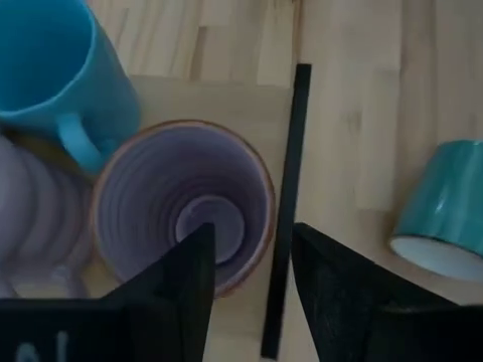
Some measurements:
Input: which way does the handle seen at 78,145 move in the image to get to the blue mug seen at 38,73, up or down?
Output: up
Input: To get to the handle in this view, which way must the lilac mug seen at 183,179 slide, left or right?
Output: left
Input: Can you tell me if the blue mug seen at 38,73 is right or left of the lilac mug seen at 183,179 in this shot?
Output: left
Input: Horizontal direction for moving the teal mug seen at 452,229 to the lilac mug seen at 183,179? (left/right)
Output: left
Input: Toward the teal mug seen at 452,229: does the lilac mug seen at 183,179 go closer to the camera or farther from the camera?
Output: farther
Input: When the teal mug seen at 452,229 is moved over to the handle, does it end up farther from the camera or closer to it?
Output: closer
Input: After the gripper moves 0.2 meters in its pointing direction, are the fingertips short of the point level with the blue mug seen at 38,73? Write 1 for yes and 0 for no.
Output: 0
